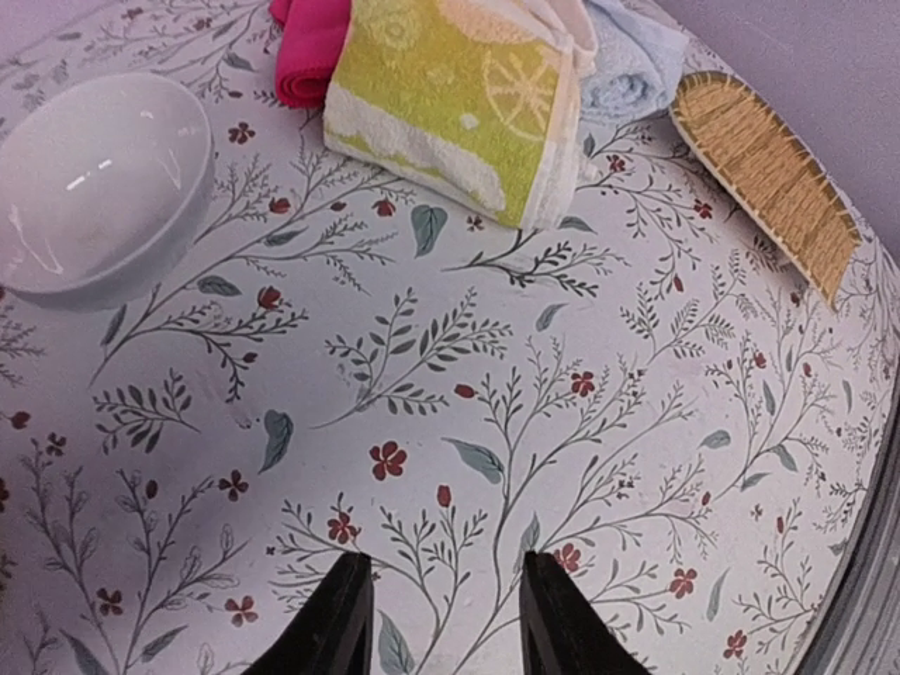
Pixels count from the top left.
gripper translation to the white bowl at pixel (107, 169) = left: 16.9cm / up: 7.9cm / forward: 14.2cm
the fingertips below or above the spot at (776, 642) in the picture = above
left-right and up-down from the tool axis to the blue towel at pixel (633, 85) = right: 12.8cm / up: 11.8cm
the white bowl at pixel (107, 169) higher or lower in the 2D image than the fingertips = higher
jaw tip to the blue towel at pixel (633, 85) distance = 32.0cm
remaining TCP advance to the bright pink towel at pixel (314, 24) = 24.0cm
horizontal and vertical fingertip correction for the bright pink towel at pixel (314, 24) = left: 8.2cm / up: 15.1cm
